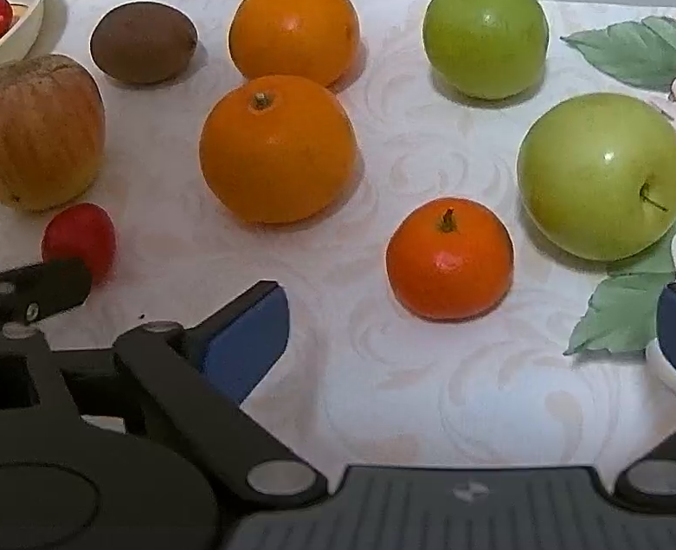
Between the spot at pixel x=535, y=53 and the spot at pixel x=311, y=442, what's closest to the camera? the spot at pixel x=311, y=442
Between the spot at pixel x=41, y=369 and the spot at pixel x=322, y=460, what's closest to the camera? the spot at pixel x=41, y=369
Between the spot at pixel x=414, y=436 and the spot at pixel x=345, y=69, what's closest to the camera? the spot at pixel x=414, y=436
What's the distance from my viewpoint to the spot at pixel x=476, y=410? 0.181 meters
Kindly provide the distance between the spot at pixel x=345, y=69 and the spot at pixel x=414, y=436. 0.168 meters
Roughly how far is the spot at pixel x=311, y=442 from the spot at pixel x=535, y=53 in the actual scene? 0.168 meters
